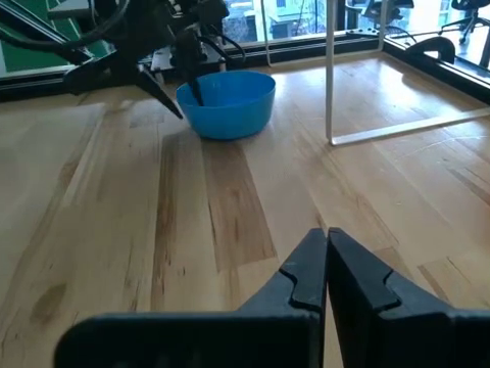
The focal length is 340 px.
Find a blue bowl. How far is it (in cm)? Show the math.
Position in the image: (233, 117)
Endpoints: (180, 105), (272, 105)
Apparent size = 272 − 180 = 92 px
Actual size ≈ 10.0 cm
Distance = focal length × actual size / apparent size = 340 × 10.0 / 92 = 37.0 cm
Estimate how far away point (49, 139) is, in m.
0.416
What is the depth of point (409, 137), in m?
0.373
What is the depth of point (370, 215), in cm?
27.4
